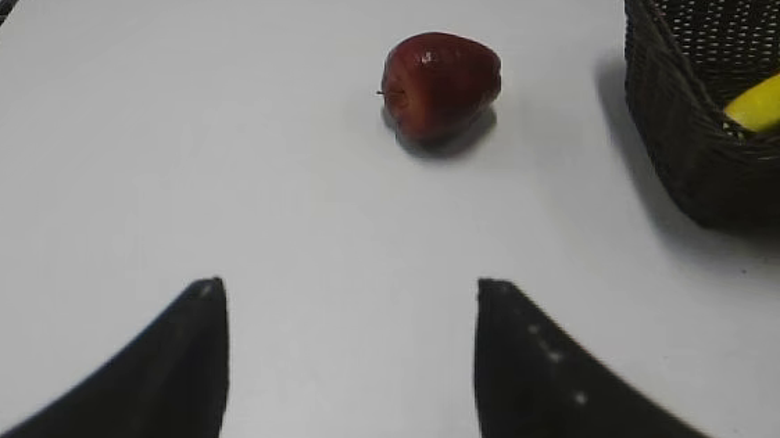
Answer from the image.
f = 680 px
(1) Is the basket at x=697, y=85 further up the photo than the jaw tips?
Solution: Yes
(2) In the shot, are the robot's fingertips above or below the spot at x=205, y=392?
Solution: Above
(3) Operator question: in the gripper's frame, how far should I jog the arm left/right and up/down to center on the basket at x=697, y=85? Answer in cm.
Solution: right: 20.1; down: 3.1
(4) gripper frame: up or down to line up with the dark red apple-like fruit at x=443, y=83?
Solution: down
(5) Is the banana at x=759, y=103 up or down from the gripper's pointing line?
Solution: down
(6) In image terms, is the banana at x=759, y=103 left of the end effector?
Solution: No
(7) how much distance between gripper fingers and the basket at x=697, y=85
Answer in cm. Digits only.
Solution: 34.7
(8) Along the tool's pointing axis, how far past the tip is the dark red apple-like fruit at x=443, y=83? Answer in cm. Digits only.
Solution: 33.7
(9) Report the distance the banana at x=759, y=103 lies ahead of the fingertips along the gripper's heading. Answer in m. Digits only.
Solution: 0.334
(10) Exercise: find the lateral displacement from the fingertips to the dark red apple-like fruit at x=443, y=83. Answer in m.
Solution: right: 0.065
